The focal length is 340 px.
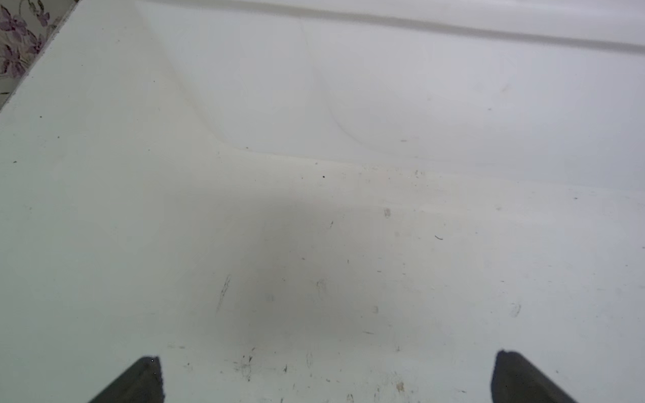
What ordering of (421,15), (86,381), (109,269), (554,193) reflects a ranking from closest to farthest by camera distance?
1. (421,15)
2. (86,381)
3. (109,269)
4. (554,193)

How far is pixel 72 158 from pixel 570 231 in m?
0.332

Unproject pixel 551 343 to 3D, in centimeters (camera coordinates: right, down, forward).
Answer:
(13.1, 7.5, 19.6)

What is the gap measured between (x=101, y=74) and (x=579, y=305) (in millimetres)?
356

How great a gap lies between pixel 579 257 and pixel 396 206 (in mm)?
120

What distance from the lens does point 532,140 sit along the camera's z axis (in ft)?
0.548

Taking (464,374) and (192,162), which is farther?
(192,162)

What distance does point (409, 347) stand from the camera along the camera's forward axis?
0.630 feet

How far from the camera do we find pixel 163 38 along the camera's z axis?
13.1 cm

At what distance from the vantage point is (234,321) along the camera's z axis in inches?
7.67

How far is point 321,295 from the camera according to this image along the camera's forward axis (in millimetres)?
201

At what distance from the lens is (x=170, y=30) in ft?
0.412

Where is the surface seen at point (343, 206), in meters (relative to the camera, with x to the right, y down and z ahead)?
(0.014, 0.002, 0.222)

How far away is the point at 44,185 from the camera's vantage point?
8.74 inches

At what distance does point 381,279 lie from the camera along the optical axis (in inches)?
8.09

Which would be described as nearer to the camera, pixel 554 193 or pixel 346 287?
pixel 346 287

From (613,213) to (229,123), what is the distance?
258mm

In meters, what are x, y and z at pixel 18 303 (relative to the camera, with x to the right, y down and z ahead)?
(-0.167, 0.052, 0.196)

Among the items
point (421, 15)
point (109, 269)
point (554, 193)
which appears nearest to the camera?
point (421, 15)

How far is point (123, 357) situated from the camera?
7.37 inches

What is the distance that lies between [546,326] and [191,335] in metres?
0.201

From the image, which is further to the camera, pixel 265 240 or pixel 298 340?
pixel 265 240

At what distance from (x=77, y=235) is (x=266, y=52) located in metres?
0.166
